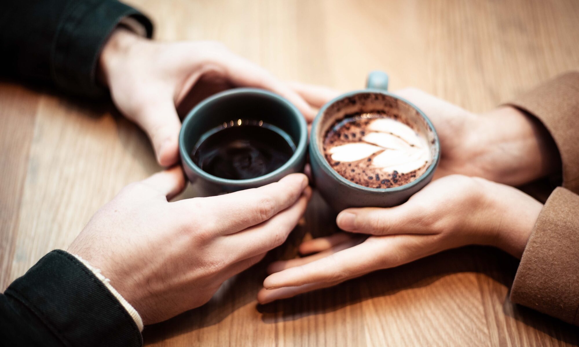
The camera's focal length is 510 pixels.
Input: narrower than 0.2 m, the gray ceramic mug at [366, 103]? Return a boolean.
Output: True
Input: Width of the mug rim at [246, 181] please. Measure in metres.
Output: 0.086 m
Input: which of the mug rim at [246, 181] and the gray ceramic mug at [366, 103] does the camera see from farther away
Output: The gray ceramic mug
